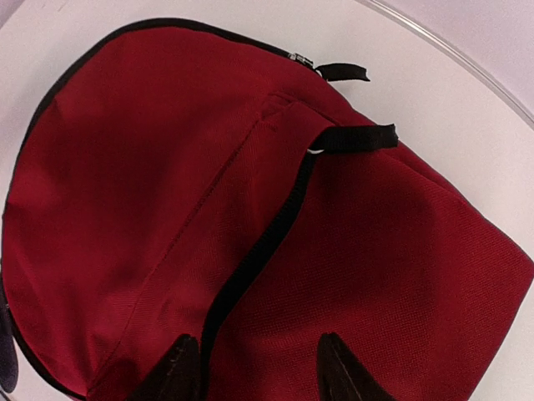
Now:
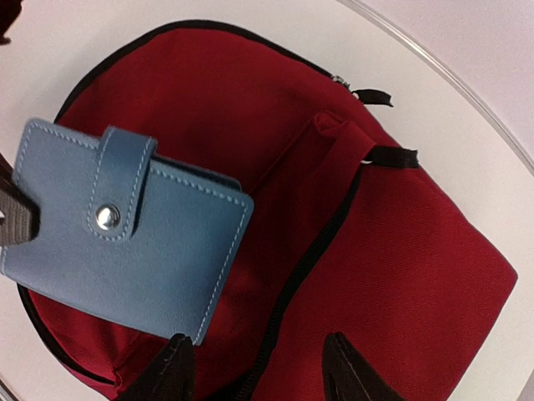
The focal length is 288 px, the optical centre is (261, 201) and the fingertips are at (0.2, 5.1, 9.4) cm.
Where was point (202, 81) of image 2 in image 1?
[150, 84]
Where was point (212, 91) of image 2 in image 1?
[160, 93]
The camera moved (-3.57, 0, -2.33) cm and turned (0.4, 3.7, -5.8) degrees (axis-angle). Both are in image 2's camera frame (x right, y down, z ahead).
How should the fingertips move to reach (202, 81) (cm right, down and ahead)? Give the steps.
In image 1: (150, 84)
Lens distortion: too large to triangulate
Depth ≈ 19.5 cm
Right of the camera ≈ -4.3 cm
Down from the camera ≈ -8.7 cm
Offset = (right, down, depth) - fingertips = (-4.3, -8.7, 19.5) - (0.2, 5.1, 9.4) = (-4.5, -13.8, 10.1) cm
Would closing now pinch that exact spot? no
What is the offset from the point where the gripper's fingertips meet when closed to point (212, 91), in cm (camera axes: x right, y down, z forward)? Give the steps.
In image 1: (160, 93)
Lens distortion: too large to triangulate
Depth ≈ 19.3 cm
Right of the camera ≈ -3.5 cm
Down from the camera ≈ -7.8 cm
Offset = (right, down, depth) - fingertips = (-3.5, -7.8, 19.3) - (0.2, 5.1, 9.4) = (-3.7, -12.9, 9.9) cm
Would closing now pinch that exact spot? no
